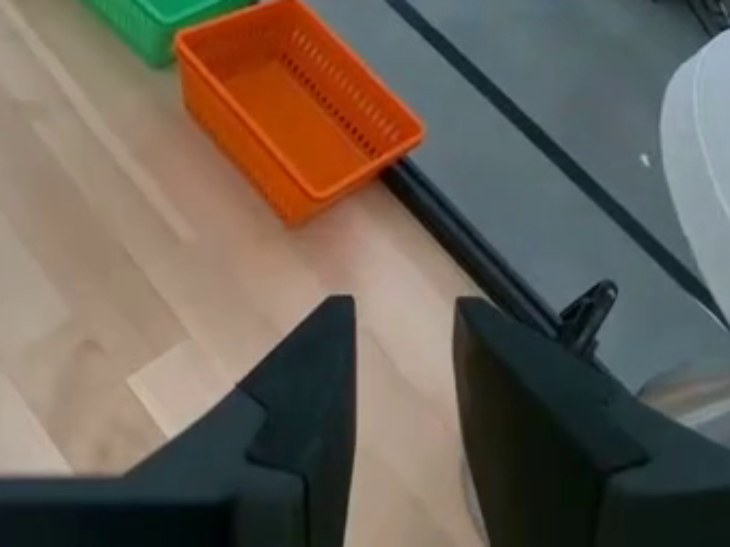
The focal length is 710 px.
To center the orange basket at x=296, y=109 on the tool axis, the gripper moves 53 mm left and 62 mm down.
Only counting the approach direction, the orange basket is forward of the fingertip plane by 441 mm.
